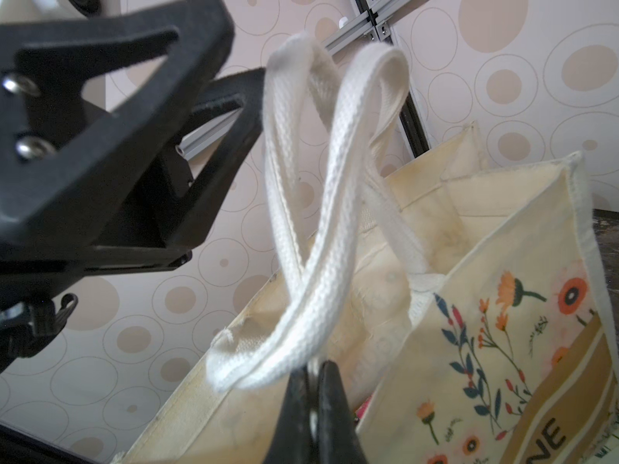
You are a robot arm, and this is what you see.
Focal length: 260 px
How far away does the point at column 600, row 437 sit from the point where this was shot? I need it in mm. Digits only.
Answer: 221
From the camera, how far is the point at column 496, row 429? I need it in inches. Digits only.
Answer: 6.3
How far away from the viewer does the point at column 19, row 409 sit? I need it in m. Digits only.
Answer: 0.485
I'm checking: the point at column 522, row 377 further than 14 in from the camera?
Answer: Nope.
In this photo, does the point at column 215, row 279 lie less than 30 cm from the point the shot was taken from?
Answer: Nope.
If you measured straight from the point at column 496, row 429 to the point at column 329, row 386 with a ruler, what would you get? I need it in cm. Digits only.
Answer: 15.7
